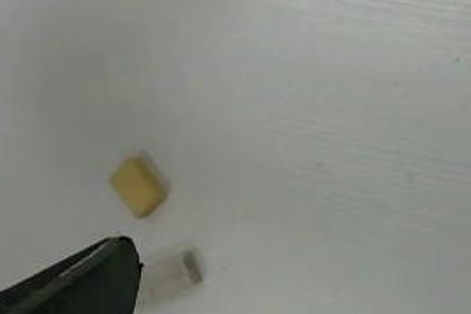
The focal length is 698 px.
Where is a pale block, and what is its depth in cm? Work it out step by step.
Position in the image: (170, 275)
Opposite edges: (161, 260), (176, 299)
Size in the image = sqrt((176 - 161)^2 + (299 - 260)^2) = 42 px
Real size ≈ 2.6 cm
Depth = focal length * real size / size in the image = 698 * 2.6 / 42 = 43.2 cm
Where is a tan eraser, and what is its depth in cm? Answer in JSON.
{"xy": [138, 184], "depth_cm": 42.5}
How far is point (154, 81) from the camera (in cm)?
43.4
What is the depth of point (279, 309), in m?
0.406
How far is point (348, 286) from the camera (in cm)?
39.1
